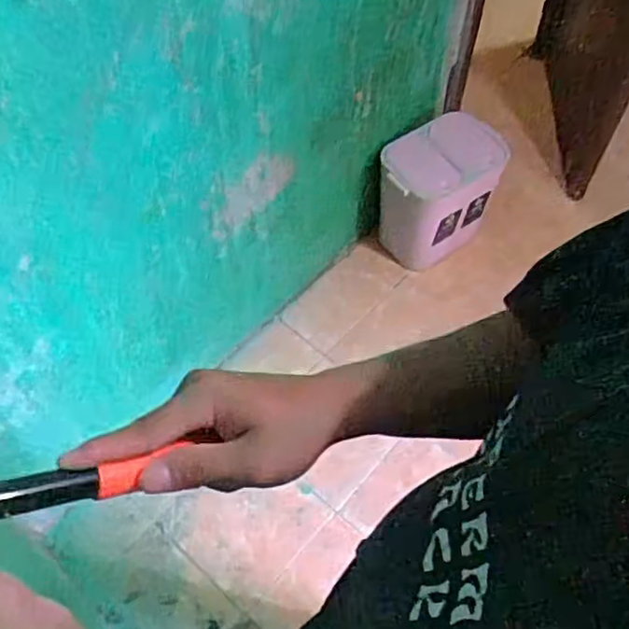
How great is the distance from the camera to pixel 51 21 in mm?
865

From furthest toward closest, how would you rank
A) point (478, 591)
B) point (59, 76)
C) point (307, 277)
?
point (307, 277)
point (59, 76)
point (478, 591)

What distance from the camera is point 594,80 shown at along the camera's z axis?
1.919 m

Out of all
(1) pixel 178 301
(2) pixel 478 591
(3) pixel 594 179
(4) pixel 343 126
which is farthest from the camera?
(3) pixel 594 179

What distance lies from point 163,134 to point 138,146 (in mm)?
52

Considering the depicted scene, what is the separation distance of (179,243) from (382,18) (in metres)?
0.660

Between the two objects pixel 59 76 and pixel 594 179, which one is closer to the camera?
pixel 59 76

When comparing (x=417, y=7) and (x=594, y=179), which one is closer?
(x=417, y=7)

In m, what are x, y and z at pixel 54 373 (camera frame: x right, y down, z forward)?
(-0.485, 0.111, 1.239)

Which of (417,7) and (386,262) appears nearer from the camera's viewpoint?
(417,7)

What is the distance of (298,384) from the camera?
41.7 centimetres

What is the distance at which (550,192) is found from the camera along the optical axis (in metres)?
2.010

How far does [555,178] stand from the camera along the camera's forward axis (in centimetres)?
200.1

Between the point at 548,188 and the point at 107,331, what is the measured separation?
1.373m

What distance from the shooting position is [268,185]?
1.480 m

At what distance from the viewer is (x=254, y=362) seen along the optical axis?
1.800m

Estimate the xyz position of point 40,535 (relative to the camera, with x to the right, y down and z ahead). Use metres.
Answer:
(-0.591, 0.476, 1.434)

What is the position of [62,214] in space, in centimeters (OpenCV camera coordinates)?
(-39.6, -15.8, 104.5)

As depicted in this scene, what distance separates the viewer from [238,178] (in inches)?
53.83

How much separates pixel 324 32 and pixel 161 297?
25.51 inches

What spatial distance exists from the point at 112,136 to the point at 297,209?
0.647m

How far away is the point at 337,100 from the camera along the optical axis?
1553 mm

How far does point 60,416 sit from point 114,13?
77.2cm
